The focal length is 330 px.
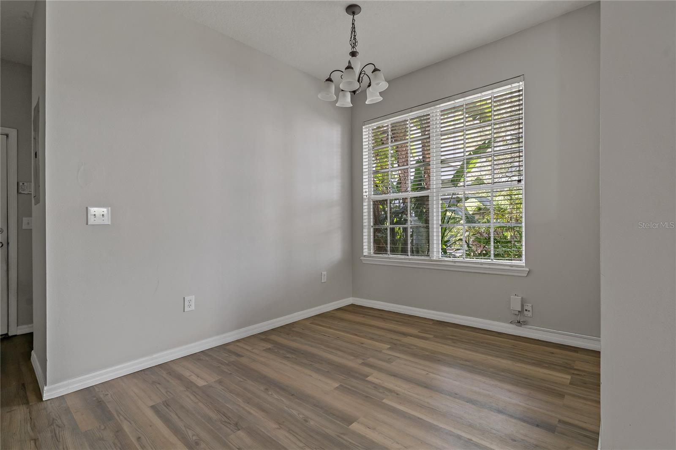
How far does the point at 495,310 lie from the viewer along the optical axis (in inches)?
120

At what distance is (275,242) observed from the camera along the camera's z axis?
3.29m

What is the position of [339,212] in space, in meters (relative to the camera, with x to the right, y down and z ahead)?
(0.02, -0.15, 4.05)

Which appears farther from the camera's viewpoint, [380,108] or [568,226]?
[380,108]

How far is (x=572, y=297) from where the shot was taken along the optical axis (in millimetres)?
2646

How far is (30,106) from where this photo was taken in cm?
329

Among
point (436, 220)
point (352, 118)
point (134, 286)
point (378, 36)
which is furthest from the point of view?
point (352, 118)

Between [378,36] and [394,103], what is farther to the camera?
[394,103]

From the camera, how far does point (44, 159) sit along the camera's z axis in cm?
196

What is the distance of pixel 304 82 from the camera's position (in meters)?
3.63

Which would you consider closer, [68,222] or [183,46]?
[68,222]

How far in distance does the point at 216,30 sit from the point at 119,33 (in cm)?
80

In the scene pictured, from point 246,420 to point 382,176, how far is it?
2.96 meters

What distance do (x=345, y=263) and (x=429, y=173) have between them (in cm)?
150

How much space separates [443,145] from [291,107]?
64.2 inches

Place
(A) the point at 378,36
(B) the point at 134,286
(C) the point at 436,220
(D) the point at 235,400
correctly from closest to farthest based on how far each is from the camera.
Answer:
(D) the point at 235,400 → (B) the point at 134,286 → (A) the point at 378,36 → (C) the point at 436,220

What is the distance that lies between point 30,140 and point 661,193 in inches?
182

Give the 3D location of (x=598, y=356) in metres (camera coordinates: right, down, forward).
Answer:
(1.93, 0.97, 2.44)

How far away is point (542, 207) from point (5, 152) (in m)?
4.93

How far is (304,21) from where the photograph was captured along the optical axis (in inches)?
106

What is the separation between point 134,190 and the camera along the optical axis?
2.32 metres

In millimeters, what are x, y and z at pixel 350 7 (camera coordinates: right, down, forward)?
(91, -1646, 2488)

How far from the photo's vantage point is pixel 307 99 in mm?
3654
